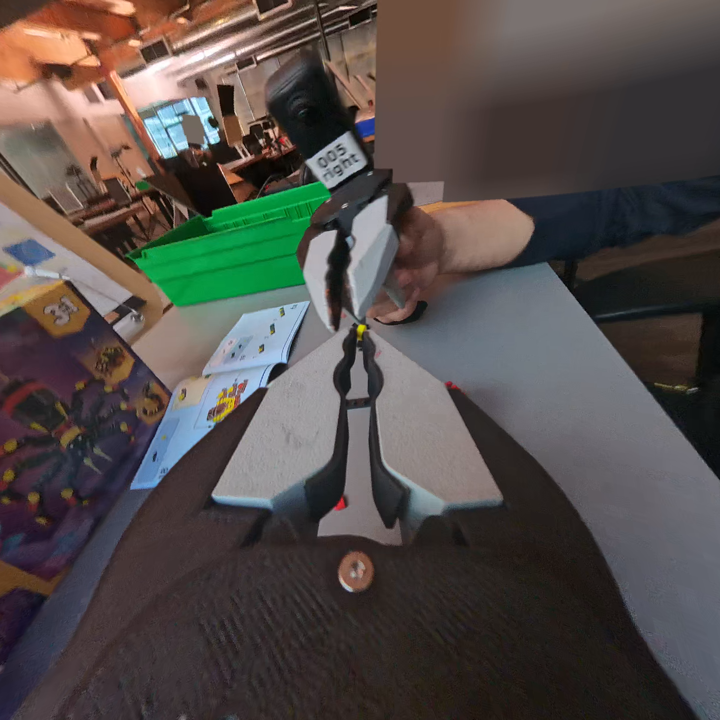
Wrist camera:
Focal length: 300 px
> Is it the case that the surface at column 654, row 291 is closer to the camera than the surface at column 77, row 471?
nope
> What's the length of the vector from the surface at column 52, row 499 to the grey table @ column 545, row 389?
0.334 m
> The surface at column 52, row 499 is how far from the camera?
0.193 m
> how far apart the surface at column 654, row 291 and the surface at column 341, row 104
0.362 m
